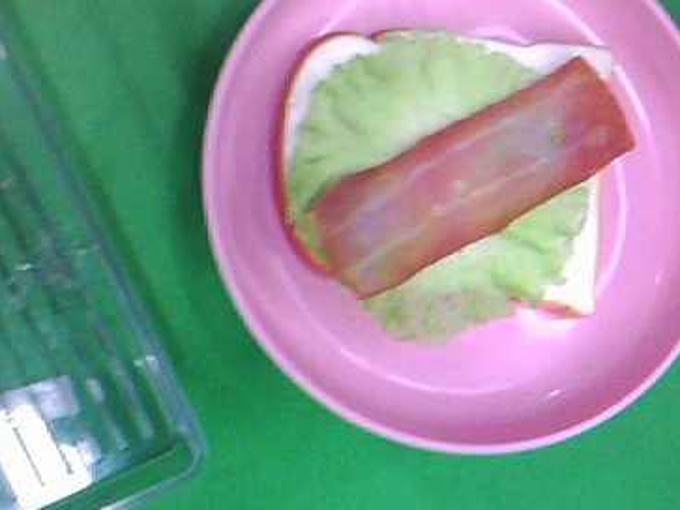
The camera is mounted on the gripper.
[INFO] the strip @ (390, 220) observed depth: 348 mm
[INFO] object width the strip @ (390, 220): 43 mm
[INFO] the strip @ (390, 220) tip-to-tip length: 123 mm
